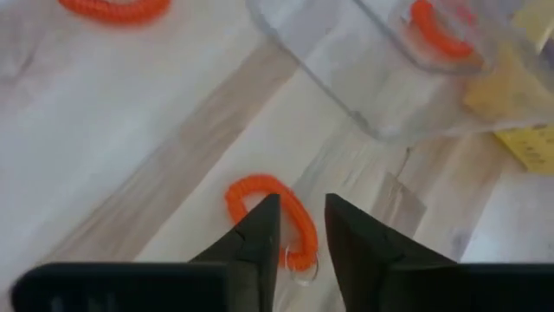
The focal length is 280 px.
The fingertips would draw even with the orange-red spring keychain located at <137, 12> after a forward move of 0.076 metres.
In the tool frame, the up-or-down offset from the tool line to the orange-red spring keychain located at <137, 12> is 0.079 metres up.
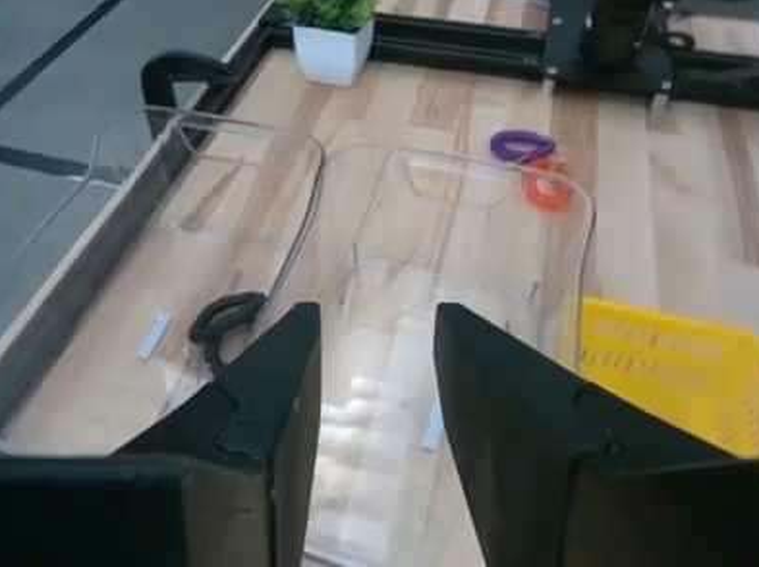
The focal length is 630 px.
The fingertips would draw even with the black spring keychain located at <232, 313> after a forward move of 0.301 metres.
